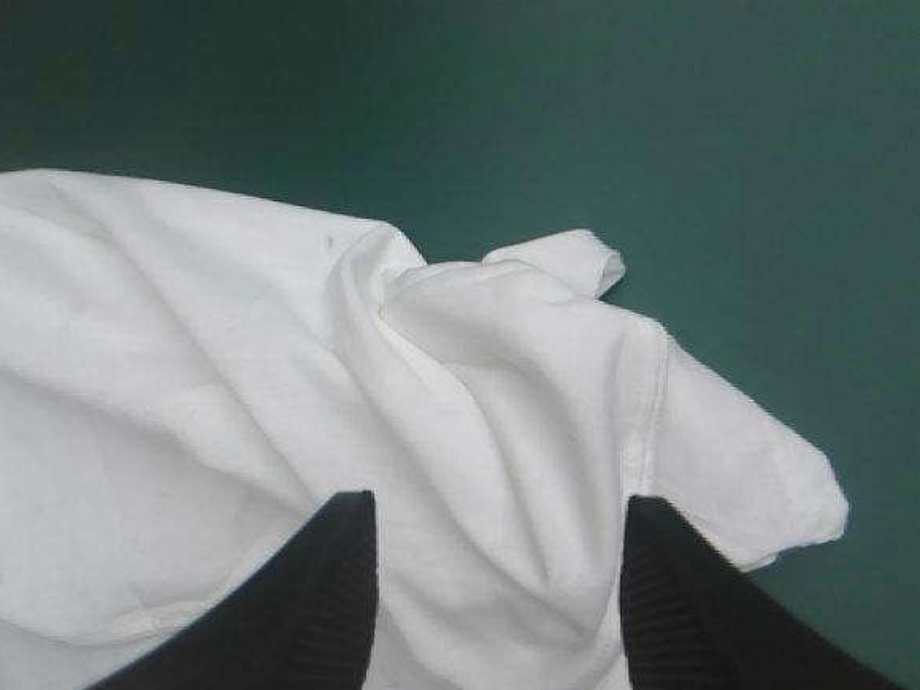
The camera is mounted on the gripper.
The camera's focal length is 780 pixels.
If one sentence says the T-shirt located at 211,360 is not left of centre and another says the T-shirt located at 211,360 is not right of centre, which sentence is correct, the second or the first?
Answer: The second
For the quickest grab of the short sleeve located at 757,490, should the gripper parked at the right or left edge of the picture be used?
Answer: Right
From the camera's view, is it false that the short sleeve located at 757,490 is to the right of the gripper?
Answer: No
